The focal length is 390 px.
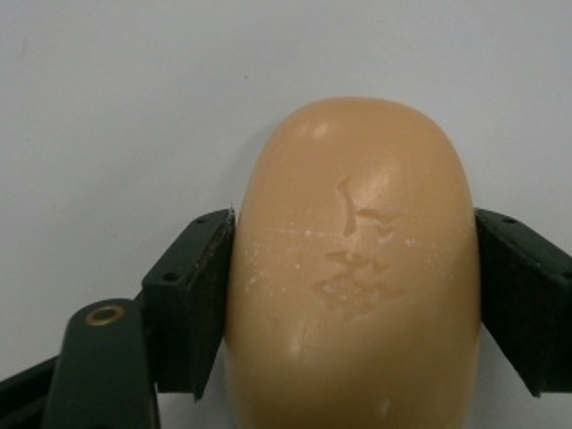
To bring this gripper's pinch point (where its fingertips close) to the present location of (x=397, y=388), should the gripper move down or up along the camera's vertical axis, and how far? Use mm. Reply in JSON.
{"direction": "down", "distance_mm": 24}

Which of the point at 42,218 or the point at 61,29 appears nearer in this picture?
the point at 42,218

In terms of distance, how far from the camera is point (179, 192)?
120 mm

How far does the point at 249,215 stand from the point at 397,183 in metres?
0.03

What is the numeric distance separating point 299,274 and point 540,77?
113 mm

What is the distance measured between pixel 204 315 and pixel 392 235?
0.04m

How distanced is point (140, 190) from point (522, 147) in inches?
4.69

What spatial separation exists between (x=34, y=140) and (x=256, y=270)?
0.10m

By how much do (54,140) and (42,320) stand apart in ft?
0.19

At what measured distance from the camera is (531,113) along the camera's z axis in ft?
0.40

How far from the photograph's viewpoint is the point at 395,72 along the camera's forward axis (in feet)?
0.42

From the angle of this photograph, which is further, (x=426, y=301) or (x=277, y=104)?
(x=277, y=104)

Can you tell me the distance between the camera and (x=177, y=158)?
124 mm

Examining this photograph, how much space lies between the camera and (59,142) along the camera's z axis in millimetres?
129

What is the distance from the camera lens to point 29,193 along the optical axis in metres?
0.12

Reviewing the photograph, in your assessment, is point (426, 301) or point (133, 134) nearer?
point (426, 301)

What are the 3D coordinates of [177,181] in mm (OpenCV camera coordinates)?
(-33, -10, 121)

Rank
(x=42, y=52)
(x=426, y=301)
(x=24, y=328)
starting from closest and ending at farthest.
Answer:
1. (x=426, y=301)
2. (x=24, y=328)
3. (x=42, y=52)

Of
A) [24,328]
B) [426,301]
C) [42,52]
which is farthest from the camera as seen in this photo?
[42,52]

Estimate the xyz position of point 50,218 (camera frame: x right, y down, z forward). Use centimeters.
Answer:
(-7.0, 0.1, 12.0)

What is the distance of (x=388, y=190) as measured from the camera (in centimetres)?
7.9

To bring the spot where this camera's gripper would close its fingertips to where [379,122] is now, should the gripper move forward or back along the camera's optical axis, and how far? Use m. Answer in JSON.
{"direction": "back", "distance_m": 0.025}

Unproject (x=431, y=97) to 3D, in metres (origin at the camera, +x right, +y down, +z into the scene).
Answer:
(0.048, -0.039, 0.125)

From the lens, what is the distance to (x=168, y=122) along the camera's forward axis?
129 millimetres

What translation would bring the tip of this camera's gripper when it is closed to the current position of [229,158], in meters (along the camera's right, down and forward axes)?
(-0.034, -0.025, 0.010)

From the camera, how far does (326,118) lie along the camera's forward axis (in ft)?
0.29

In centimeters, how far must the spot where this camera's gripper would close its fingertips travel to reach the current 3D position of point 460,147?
4.8
